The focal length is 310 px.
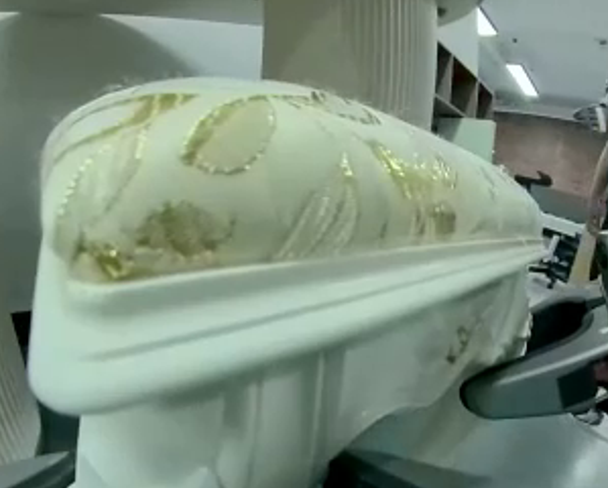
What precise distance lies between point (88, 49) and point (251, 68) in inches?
16.11

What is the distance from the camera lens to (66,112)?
1.677 feet

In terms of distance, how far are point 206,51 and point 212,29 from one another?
64 mm

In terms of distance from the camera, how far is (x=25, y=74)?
434 millimetres

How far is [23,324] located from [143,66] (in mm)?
675

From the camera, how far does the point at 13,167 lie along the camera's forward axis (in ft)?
1.485

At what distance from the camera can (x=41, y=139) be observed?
0.485 m

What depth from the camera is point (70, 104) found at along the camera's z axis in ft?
1.687

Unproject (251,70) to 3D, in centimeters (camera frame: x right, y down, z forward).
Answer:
(-11.6, -46.8, 79.8)

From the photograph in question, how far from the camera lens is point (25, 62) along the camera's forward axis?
16.88 inches

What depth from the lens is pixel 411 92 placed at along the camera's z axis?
0.444 m

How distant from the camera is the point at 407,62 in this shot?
0.429m

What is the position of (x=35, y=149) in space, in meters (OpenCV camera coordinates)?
(-0.527, -0.230, 0.480)

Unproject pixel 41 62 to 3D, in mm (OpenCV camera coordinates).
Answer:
(-485, -411, 452)

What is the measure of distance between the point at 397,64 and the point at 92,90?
0.578m

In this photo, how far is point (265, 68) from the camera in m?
0.474
